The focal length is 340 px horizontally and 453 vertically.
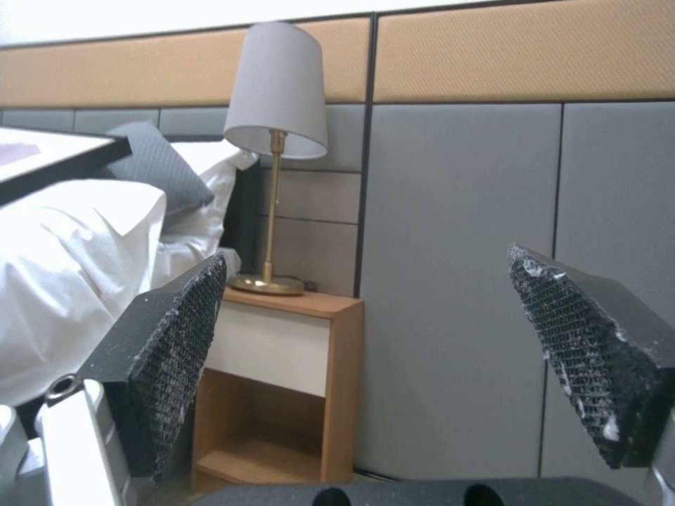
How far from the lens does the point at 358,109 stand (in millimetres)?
1131

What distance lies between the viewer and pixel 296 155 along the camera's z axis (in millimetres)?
1109

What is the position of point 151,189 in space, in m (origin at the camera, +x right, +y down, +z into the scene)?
(-0.391, -0.101, 0.713)

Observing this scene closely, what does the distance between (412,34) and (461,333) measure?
724mm

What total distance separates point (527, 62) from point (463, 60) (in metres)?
0.18

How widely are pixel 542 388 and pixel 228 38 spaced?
144.1 cm

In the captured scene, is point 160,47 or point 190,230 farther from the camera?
point 160,47

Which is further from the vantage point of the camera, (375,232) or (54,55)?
(54,55)

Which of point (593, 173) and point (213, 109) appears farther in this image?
point (213, 109)

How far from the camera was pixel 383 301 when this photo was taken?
42.89 inches

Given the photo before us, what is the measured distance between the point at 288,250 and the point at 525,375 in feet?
2.58

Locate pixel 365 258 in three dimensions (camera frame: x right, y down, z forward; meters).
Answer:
(0.087, 0.012, 1.108)

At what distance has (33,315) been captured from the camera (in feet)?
1.71

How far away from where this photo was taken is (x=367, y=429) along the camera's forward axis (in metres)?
1.10

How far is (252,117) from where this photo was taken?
3.160ft

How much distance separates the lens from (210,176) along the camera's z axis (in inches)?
42.58

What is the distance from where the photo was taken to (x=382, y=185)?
1101 mm

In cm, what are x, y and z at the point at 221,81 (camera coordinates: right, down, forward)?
(-47.2, -52.3, 137.8)

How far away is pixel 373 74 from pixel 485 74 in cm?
34.7

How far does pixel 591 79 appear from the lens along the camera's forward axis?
0.96 meters

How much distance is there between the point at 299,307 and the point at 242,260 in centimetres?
45.0
